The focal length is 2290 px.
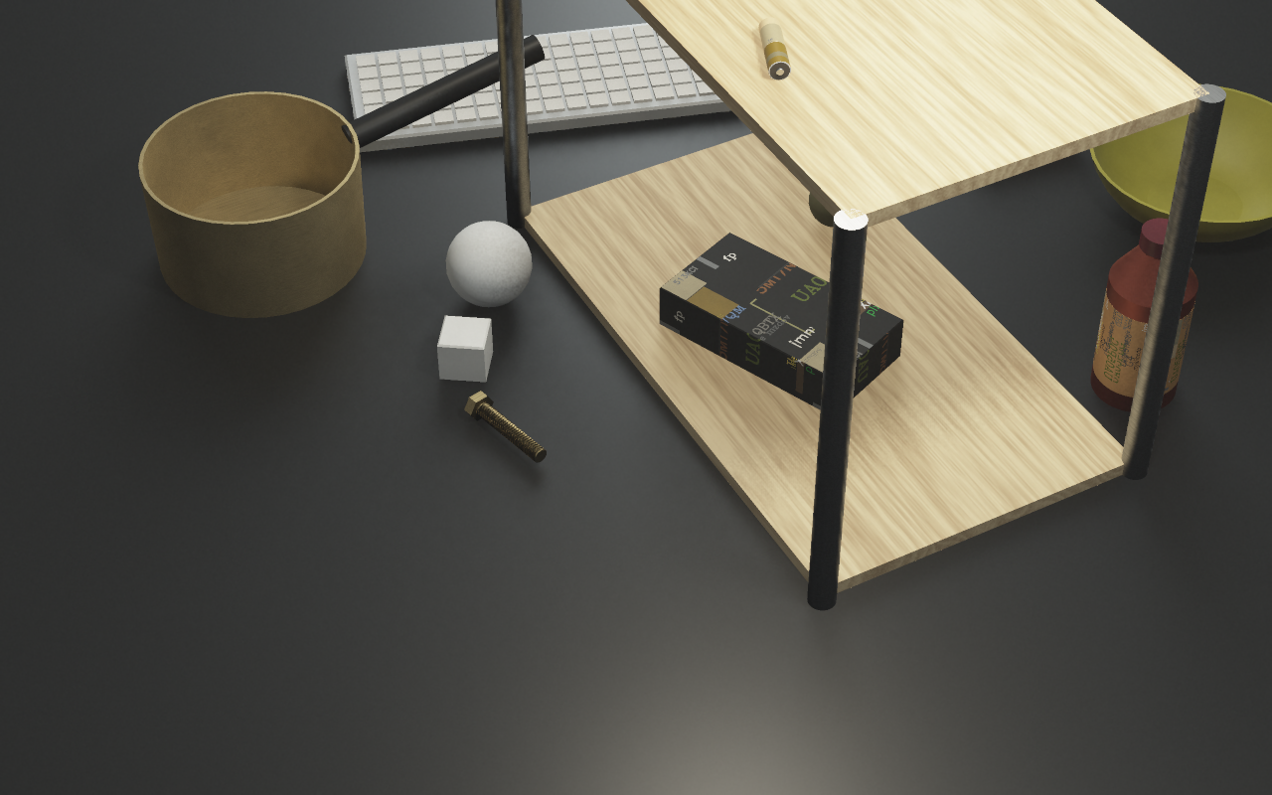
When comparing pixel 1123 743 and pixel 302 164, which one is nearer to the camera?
pixel 1123 743

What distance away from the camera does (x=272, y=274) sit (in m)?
1.752

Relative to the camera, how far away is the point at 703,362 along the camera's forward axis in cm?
172.4

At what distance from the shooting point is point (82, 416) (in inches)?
66.87

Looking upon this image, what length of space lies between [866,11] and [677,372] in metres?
0.342

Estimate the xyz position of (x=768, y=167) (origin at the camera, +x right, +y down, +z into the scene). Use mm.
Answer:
(110, -191, 1900)

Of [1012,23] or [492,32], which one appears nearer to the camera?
[1012,23]

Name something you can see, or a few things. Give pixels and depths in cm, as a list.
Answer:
- box (770, 318): 170.3 cm
- battery (774, 49): 144.0 cm

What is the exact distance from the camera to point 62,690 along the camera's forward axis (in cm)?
150.7

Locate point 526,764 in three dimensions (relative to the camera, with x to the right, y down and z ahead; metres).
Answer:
(-0.070, 0.234, 1.461)

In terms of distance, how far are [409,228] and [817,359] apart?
385 mm

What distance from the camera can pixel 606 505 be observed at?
1.629 m

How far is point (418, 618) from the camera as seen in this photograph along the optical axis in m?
1.552

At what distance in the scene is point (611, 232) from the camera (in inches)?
72.37

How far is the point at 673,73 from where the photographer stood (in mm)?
1988

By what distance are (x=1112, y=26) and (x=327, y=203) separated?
0.607 metres

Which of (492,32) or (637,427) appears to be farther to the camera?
(492,32)

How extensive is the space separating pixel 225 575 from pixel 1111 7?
100.2cm
